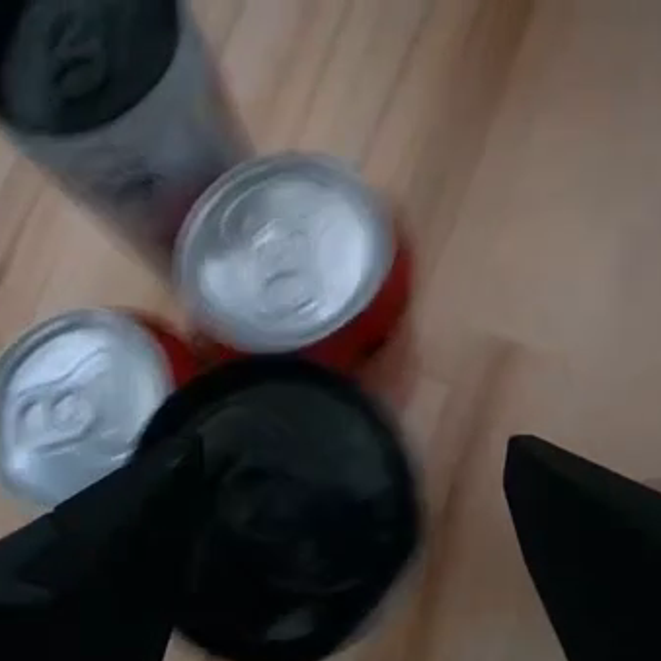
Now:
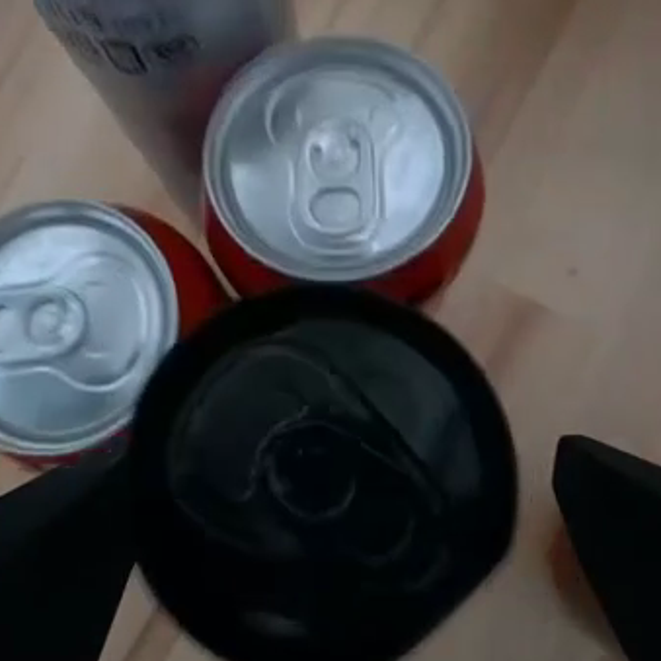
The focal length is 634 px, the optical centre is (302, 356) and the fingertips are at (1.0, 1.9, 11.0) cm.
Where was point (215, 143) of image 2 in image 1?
[183, 252]
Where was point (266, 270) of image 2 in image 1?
[235, 345]
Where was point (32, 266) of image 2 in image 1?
[53, 367]
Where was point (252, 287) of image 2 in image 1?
[223, 361]
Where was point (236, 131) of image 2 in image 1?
[201, 240]
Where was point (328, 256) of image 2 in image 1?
[283, 327]
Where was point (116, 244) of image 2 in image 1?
[116, 341]
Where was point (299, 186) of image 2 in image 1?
[255, 275]
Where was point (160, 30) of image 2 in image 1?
[132, 175]
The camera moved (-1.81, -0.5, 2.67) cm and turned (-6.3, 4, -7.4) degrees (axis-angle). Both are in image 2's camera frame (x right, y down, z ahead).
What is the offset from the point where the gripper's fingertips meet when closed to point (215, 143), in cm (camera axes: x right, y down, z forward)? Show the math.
Match in image 1: (183, 252)
Lens distortion: small
With the camera's turn undone = (183, 252) rotated by (6.3, -4, 7.4) degrees = (153, 159)
Disparity in x = 153 − 215 = -62 px
Pixels from centre = 153 − 302 = -149 px
Depth = (focal length × move right − pixels from centre × move ahead) ÷ disparity = (634 × (-1.81) − (-149) × 2.67) ÷ (-62) = (-1147.54 − (-397.83)) ÷ (-62) = -749.71 ÷ (-62) = 12.1 cm
Right of the camera = (x − centre x) × depth ÷ focal length = (215 − 302) × 12.1 ÷ 634 = -1.7 cm
Down from the camera = (y − centre y) × depth ÷ focal length = (143 − 356) × 12.1 ÷ 634 = -4.1 cm
From the fingertips = (right, down, depth) − fingertips = (-1.7, -4.1, 12.1) − (1.0, 1.9, 11.0) = (-2.7, -6.0, 1.1) cm
Would the fingertips close on that exact spot? no
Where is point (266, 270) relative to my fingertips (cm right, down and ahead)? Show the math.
Match in image 1: (235, 345)
Lens distortion: small
With the camera's turn undone = (235, 345) rotated by (6.3, -4, 7.4) degrees = (196, 263)
Disparity in x = 196 − 266 = -70 px
Pixels from centre = 196 − 302 = -106 px
Depth = (focal length × move right − pixels from centre × move ahead) ÷ disparity = (634 × (-1.81) − (-106) × 2.67) ÷ (-70) = (-1147.54 − (-283.02)) ÷ (-70) = -864.52 ÷ (-70) = 12.4 cm
Right of the camera = (x − centre x) × depth ÷ focal length = (266 − 302) × 12.4 ÷ 634 = -0.7 cm
Down from the camera = (y − centre y) × depth ÷ focal length = (270 − 356) × 12.4 ÷ 634 = -1.7 cm
From the fingertips = (right, down, depth) − fingertips = (-0.7, -1.7, 12.4) − (1.0, 1.9, 11.0) = (-1.7, -3.6, 1.4) cm
Would the fingertips close on that exact spot? no
